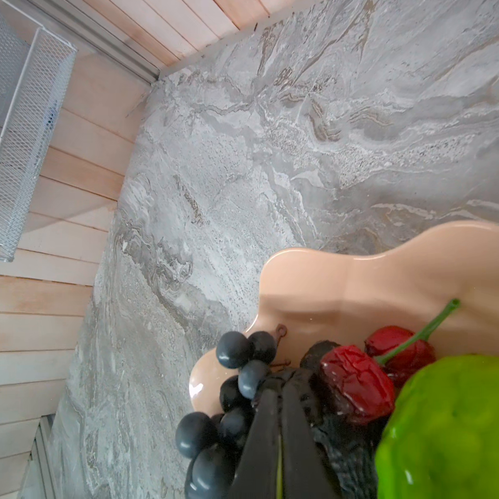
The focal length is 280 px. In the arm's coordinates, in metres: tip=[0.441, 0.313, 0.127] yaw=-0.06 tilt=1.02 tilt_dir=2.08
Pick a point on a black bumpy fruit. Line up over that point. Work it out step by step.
Black bumpy fruit: pixel (347, 451)
Going straight down, the gripper lands at: (331, 390)
Error right in the image ≈ 0.001 m
Error up in the image ≈ -0.023 m
Image right, in the arm's axes = (cos(yaw), sin(yaw)) = (cos(-0.06), sin(-0.06)) = (0.998, -0.060)
Image up, in the arm's axes = (-sin(yaw), cos(yaw)) = (0.060, 0.998)
Move = error right * image right + error up * image up = 0.001 * (0.998, -0.060) + (-0.023) * (0.060, 0.998) = (0.000, -0.023) m
Goal = tip + move = (0.441, 0.313) + (0.000, -0.023) = (0.441, 0.290) m
Distance to move = sqrt(0.000^2 + (-0.023)^2) = 0.023 m
Lined up already (within 0.02 m)? 0.023 >= 0.02, so no
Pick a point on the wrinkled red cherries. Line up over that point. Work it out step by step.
Wrinkled red cherries: pixel (355, 383)
Going straight down, the gripper lands at: (331, 390)
Error right in the image ≈ 0.011 m
Error up in the image ≈ 0.004 m
Image right, in the arm's axes = (cos(yaw), sin(yaw)) = (cos(-0.06), sin(-0.06)) = (0.998, -0.060)
Image up, in the arm's axes = (-sin(yaw), cos(yaw)) = (0.060, 0.998)
Move = error right * image right + error up * image up = 0.011 * (0.998, -0.060) + 0.004 * (0.060, 0.998) = (0.011, 0.003) m
Goal = tip + move = (0.441, 0.313) + (0.011, 0.003) = (0.452, 0.316) m
Distance to move = sqrt(0.011^2 + 0.003^2) = 0.011 m
Lined up already (within 0.02 m)? 0.011 < 0.02, so yes
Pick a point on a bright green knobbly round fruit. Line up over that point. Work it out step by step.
Bright green knobbly round fruit: pixel (491, 427)
Going straight down, the gripper lands at: (331, 390)
Error right in the image ≈ 0.056 m
Error up in the image ≈ -0.005 m
Image right, in the arm's axes = (cos(yaw), sin(yaw)) = (cos(-0.06), sin(-0.06)) = (0.998, -0.060)
Image up, in the arm's axes = (-sin(yaw), cos(yaw)) = (0.060, 0.998)
Move = error right * image right + error up * image up = 0.056 * (0.998, -0.060) + (-0.005) * (0.060, 0.998) = (0.056, -0.008) m
Goal = tip + move = (0.441, 0.313) + (0.056, -0.008) = (0.497, 0.305) m
Distance to move = sqrt(0.056^2 + (-0.008)^2) = 0.057 m
Lined up already (within 0.02 m)? 0.057 >= 0.02, so no
